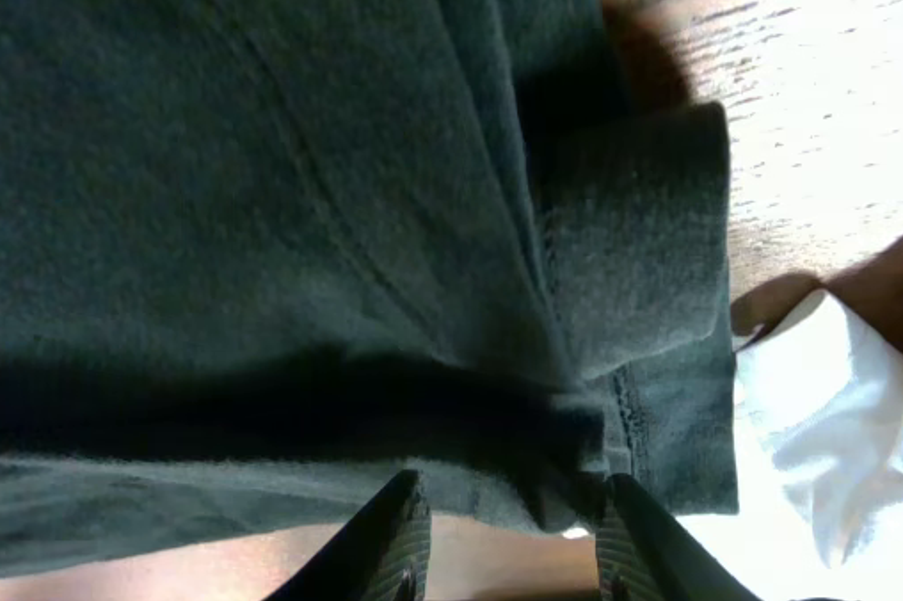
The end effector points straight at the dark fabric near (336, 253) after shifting two centimetres left and four centimetres up.
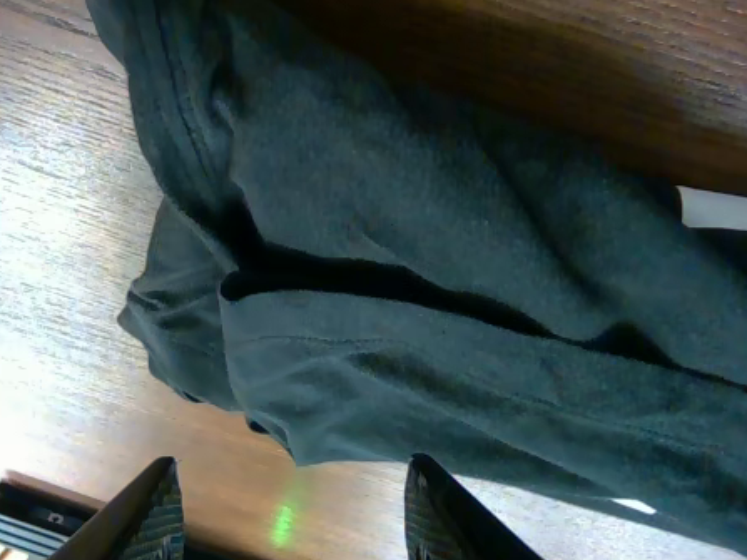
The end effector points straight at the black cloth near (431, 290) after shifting four centimetres right and one centimetre up.
